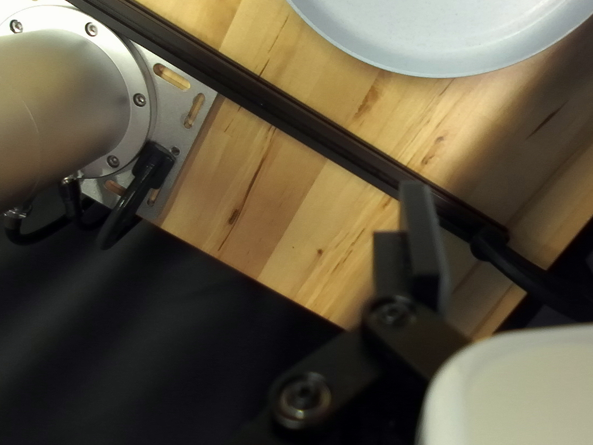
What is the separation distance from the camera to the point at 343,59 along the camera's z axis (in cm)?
39.1

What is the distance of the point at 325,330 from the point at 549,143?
245mm

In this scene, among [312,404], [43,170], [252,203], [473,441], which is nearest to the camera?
[473,441]

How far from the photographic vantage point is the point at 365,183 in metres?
0.42

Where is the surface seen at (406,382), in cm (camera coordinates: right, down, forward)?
(1.9, 2.7, 9.5)

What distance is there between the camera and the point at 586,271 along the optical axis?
1.325 ft

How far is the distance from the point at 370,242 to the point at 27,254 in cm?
28.9

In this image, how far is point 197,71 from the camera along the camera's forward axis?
39.5 centimetres

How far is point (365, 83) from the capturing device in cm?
39.4

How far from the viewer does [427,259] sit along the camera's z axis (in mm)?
109

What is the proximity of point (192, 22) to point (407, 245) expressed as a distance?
13.25 inches

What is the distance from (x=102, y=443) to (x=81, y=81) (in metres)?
0.24

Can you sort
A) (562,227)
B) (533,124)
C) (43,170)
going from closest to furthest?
(43,170), (533,124), (562,227)

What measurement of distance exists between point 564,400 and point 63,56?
1.222 feet

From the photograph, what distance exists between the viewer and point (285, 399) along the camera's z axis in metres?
0.09

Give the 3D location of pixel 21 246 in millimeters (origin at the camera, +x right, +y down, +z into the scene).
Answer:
(-229, 20, 502)

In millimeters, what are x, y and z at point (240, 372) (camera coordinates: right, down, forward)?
(-44, 120, 462)

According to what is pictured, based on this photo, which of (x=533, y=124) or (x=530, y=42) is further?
(x=533, y=124)

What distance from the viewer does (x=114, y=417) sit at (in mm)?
422

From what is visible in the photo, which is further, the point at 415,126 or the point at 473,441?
the point at 415,126

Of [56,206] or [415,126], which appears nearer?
[415,126]

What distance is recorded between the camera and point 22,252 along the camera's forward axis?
1.647ft

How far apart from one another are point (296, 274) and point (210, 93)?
0.16 metres
